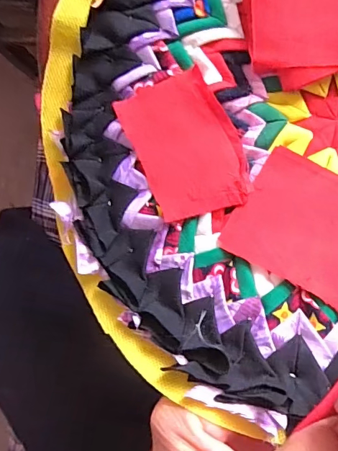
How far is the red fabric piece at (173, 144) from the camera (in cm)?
20.3
